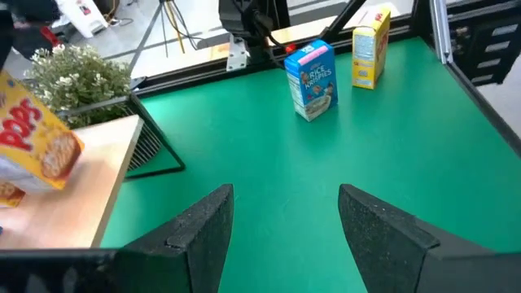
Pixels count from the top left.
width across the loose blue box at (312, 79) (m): 0.08
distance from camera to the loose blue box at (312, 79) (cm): 44
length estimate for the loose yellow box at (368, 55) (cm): 12
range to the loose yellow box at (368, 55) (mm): 454
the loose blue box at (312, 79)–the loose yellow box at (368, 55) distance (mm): 113
